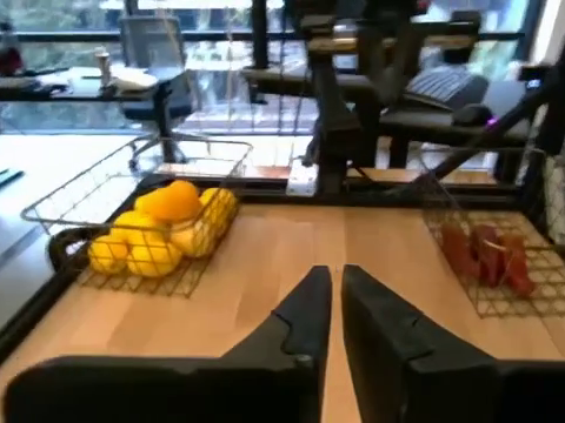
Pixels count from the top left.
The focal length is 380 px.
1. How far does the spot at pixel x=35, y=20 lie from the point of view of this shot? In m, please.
3.13
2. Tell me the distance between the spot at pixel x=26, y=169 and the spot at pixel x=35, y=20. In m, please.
1.22
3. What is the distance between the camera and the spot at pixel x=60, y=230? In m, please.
0.58
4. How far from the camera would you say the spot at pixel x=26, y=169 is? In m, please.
2.99
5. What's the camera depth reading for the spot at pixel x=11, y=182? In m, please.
2.82
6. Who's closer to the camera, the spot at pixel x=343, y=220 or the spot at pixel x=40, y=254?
spot at pixel x=343, y=220
